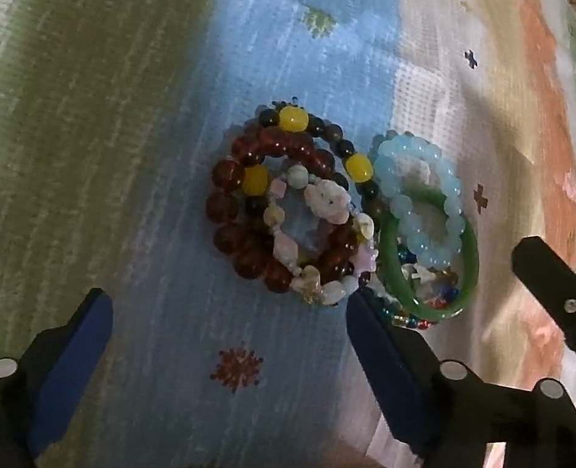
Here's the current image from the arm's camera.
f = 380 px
Tell me which of the surface at 466,202 and the surface at 151,40 is more distant from the lens.
A: the surface at 466,202
B: the surface at 151,40
A
checking depth order, the surface at 135,387 or the surface at 424,306 nearer the camera?
A: the surface at 424,306
B: the surface at 135,387
B
Taking depth into account, what's the distance between the surface at 466,202 and the surface at 10,287?
A: 24.4cm
B: 46.6cm
A
How far from the camera would you say the surface at 5,94 is?
A: 11.1cm
B: 17.7cm
A
distance camera the surface at 10,287
A: 11.0cm
B: 6.8cm
A
How far off is the surface at 87,24 from whoever took this picture?
A: 12.7cm
B: 23.1cm
C: 7.0cm
A
Please determine how far apart the surface at 5,94 and the surface at 424,306 are.
A: 22.2cm
B: 13.7cm
A
